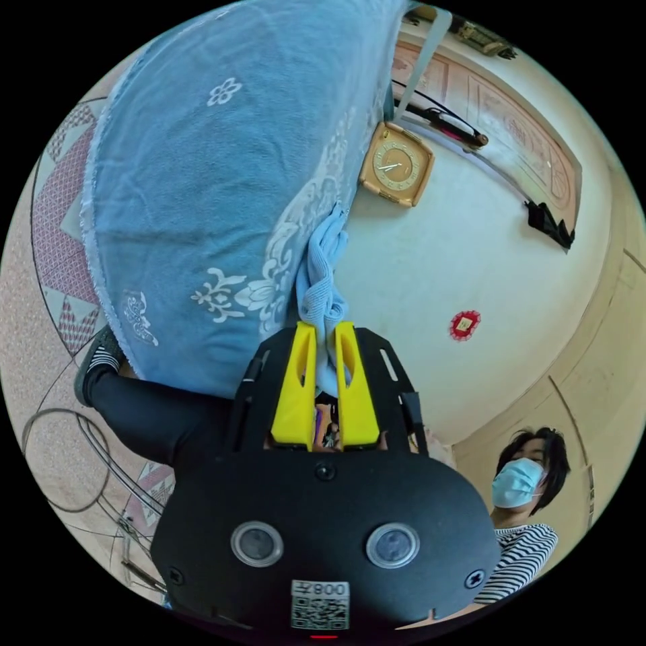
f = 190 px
Question: Give me the range from the camera to point [491, 284].
Answer: about 1.38 m

Question: Give me the range from the camera to point [490, 325].
Answer: about 1.61 m

Question: Give me the range from the camera to point [481, 392].
Answer: about 2.18 m

Question: Give me the range from the camera to point [414, 354].
Answer: about 2.01 m

